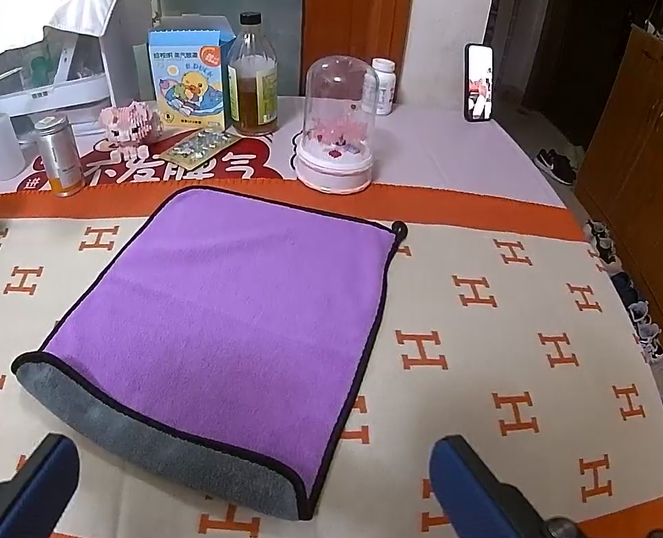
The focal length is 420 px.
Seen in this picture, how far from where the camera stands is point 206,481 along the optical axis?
0.898 ft

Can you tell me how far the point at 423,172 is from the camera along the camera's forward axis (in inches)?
24.57

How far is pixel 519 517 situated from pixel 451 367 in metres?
0.33

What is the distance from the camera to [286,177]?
22.50 inches

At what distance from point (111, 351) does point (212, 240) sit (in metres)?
0.17

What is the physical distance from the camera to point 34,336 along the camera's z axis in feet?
1.15

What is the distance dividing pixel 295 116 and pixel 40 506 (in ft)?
2.35

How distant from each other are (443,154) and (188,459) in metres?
0.60

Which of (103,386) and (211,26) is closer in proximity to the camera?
(103,386)

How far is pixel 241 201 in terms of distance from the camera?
51.4 centimetres

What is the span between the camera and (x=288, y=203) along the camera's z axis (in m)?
0.52

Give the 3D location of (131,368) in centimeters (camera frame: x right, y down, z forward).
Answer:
(-17.8, 8.8, 34.0)

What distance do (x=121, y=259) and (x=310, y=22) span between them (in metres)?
0.56

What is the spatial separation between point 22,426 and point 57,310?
136mm

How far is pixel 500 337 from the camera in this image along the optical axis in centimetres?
42.5

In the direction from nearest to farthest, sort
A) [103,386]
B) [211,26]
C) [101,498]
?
1. [101,498]
2. [103,386]
3. [211,26]

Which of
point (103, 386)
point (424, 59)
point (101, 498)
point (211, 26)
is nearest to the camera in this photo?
point (101, 498)

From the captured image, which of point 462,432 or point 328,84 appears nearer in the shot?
point 462,432

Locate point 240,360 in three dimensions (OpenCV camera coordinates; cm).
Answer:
(-8.0, 8.2, 36.3)

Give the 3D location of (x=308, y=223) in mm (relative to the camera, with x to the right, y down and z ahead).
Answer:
(-27, -54, 497)

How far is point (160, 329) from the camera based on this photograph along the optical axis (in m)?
0.37

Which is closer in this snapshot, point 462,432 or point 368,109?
point 462,432

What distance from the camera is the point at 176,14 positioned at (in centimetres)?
65.5
